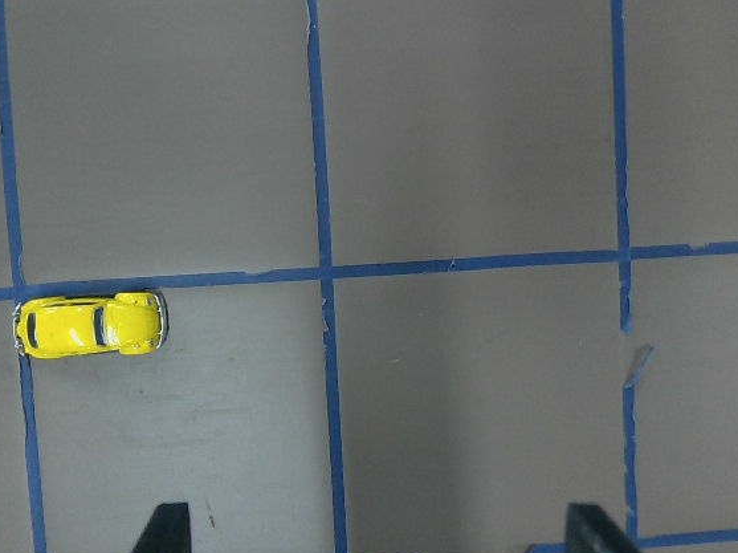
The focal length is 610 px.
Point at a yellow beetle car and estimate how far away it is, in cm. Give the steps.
Pixel: (126, 322)
Opposite edges: (13, 327), (167, 322)
Apparent size = sqrt((167 - 13)^2 + (327 - 322)^2) = 154 px
Real size: about 11.3 cm
Distance from the camera = focal length * real size / apparent size = 610 * 11.3 / 154 = 44.8 cm
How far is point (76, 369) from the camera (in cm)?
49.1
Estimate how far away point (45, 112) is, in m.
0.48
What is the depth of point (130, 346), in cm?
46.6
